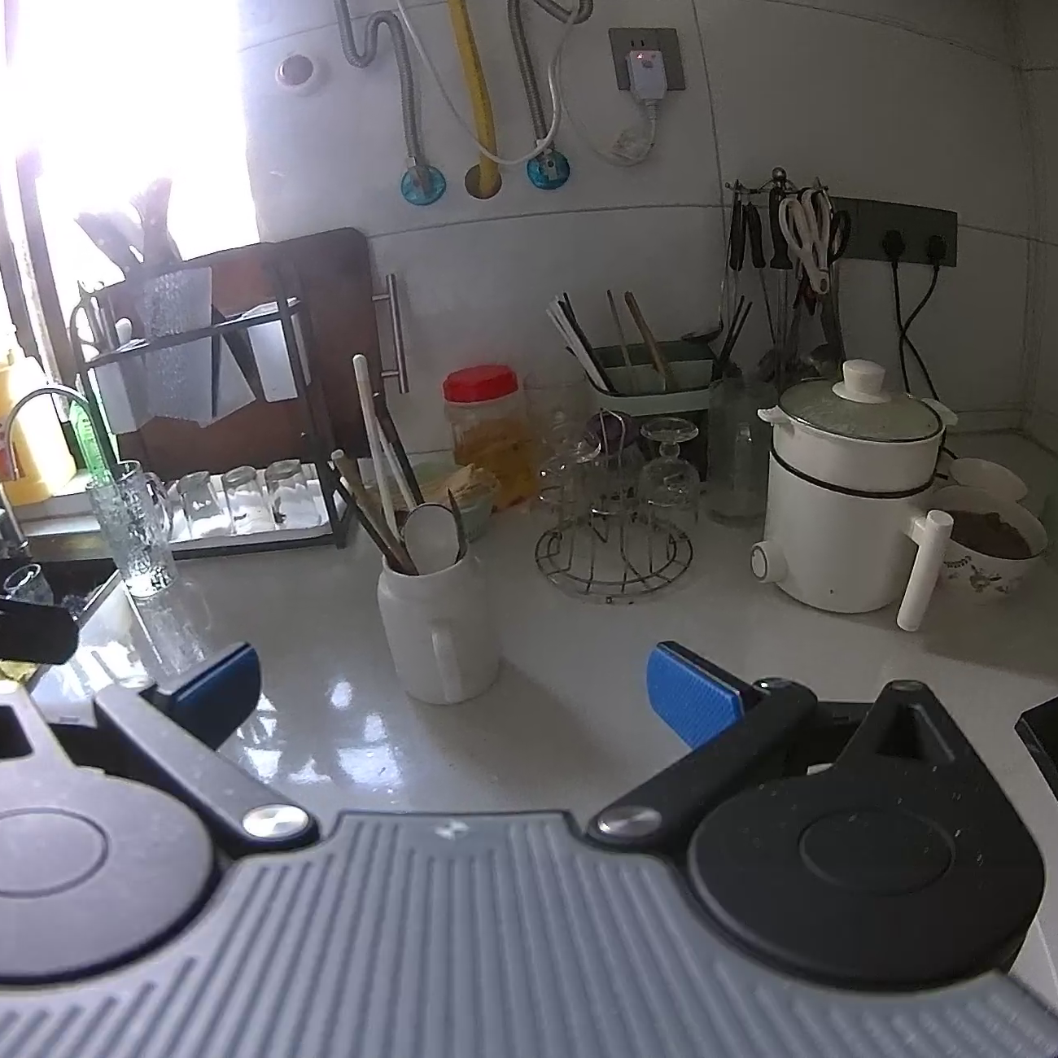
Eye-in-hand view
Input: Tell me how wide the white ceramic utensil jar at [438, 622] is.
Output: Looks like 8.6 cm.
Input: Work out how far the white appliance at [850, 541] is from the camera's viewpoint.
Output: 45.0 cm, roughly.
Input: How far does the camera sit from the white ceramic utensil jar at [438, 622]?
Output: It's about 44.7 cm away.
